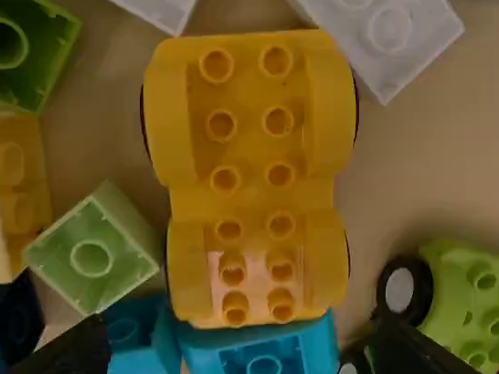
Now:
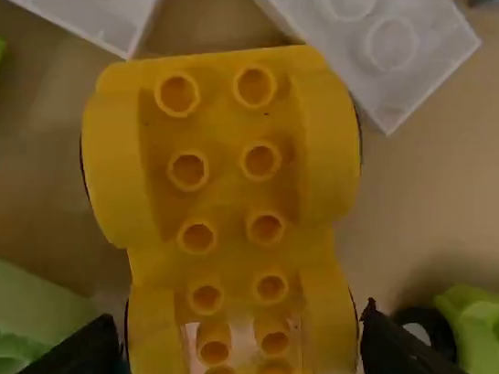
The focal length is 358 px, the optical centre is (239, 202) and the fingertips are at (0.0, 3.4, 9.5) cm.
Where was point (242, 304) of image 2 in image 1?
[257, 238]
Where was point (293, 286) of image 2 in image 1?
[299, 227]
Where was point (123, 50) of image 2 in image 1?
[173, 30]
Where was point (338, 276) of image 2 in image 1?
[336, 221]
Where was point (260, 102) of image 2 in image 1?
[279, 74]
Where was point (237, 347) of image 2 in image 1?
[251, 274]
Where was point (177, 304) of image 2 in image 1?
[206, 234]
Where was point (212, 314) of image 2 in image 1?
[233, 244]
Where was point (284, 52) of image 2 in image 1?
[301, 35]
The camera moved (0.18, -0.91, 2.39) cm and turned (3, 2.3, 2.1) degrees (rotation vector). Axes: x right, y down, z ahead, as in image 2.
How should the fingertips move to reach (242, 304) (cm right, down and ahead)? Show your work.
Match in image 1: (257, 238)
Lens distortion: small
With the camera's turn undone = (257, 238) rotated by (-3, -2.3, -2.1) degrees = (244, 257)
Parallax in y = 257 - 304 = -47 px
Pixels from centre = 257 - 202 = 55 px
Depth = (focal length * move down - pixels from centre * move ahead) / parallax = (358 * (-0.91) - 55 * 2.39) / (-47) = (-325.78 - 131.45) / (-47) = -457.23 / (-47) = 9.7 cm
Right of the camera = (x - centre x) * depth / focal length = (242 - 239) * 9.7 / 358 = 0.1 cm
Down from the camera = (y - centre y) * depth / focal length = (304 - 202) * 9.7 / 358 = 2.8 cm
From the fingertips = (right, down, depth) - fingertips = (0.1, 2.8, 9.7) - (0.0, 3.4, 9.5) = (0.1, -0.6, 0.2) cm
Would closing now pinch that exact spot? maybe
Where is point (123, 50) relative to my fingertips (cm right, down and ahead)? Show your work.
Match in image 1: (173, 30)
Lens distortion: small
With the camera's turn undone = (173, 30) rotated by (-3, -2.3, -2.1) degrees = (154, 54)
Parallax in x = 154 - 123 = 31 px
Pixels from centre = 154 - 239 = -85 px
Depth = (focal length * move right - pixels from centre * move ahead) / parallax = (358 * 0.18 - (-85) * 2.39) / 31 = (64.44 - (-203.15)) / 31 = 267.59 / 31 = 8.6 cm
Right of the camera = (x - centre x) * depth / focal length = (123 - 239) * 8.6 / 358 = -2.8 cm
Down from the camera = (y - centre y) * depth / focal length = (50 - 202) * 8.6 / 358 = -3.7 cm
From the fingertips = (right, down, depth) - fingertips = (-2.8, -3.7, 8.6) - (0.0, 3.4, 9.5) = (-2.8, -7.1, -0.9) cm
Would closing now pinch that exact spot? no
